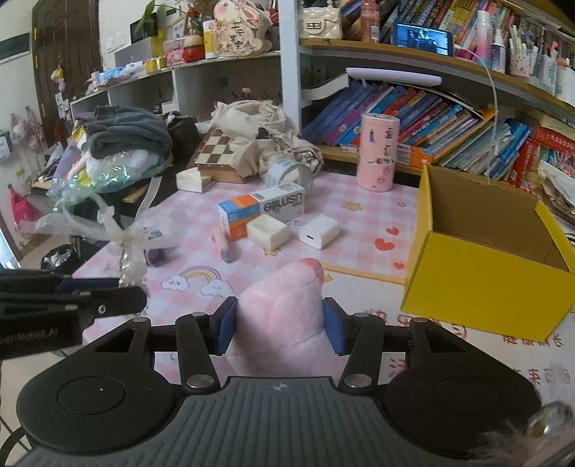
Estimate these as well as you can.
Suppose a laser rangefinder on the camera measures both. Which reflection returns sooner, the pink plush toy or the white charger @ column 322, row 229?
the pink plush toy
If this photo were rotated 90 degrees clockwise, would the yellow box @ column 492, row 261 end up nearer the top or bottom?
bottom
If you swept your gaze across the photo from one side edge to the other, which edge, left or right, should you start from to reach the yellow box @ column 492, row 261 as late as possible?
left
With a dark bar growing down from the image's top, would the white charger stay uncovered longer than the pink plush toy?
no
